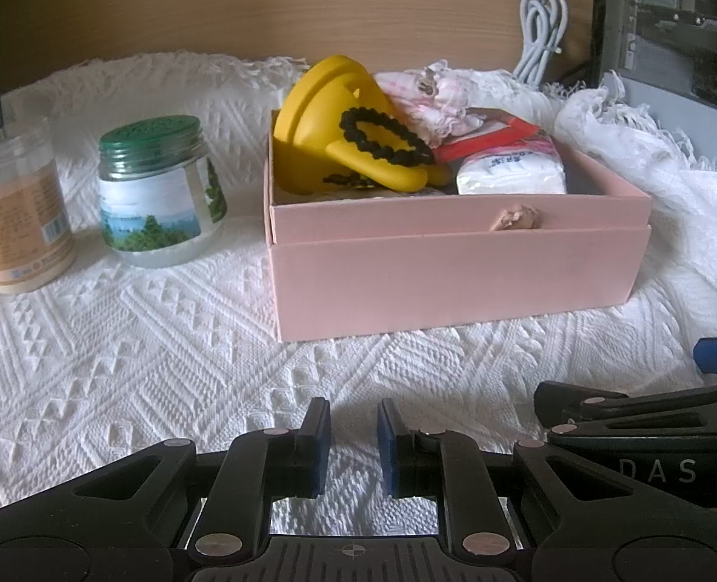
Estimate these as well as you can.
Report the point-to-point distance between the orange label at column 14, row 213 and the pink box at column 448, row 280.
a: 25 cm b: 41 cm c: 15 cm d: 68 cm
a: 25 cm
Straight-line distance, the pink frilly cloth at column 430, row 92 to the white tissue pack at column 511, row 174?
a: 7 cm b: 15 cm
a: 7 cm
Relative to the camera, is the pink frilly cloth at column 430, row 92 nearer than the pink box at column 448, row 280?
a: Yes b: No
b: No
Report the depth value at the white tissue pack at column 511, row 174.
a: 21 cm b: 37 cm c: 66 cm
a: 21 cm
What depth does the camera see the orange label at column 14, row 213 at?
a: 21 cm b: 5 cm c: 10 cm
a: 21 cm
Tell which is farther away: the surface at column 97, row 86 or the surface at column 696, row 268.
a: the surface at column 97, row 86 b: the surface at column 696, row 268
a: the surface at column 97, row 86
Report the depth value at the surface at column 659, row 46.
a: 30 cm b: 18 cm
a: 30 cm
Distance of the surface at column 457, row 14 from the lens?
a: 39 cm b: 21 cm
a: 39 cm
